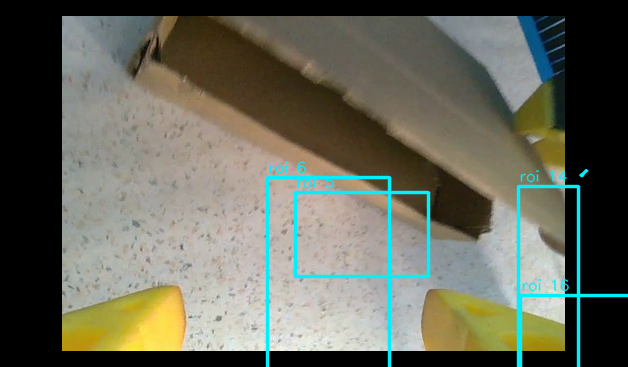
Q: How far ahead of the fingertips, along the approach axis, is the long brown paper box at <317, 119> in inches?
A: 8.7 inches
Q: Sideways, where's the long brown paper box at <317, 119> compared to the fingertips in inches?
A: right by 0.4 inches
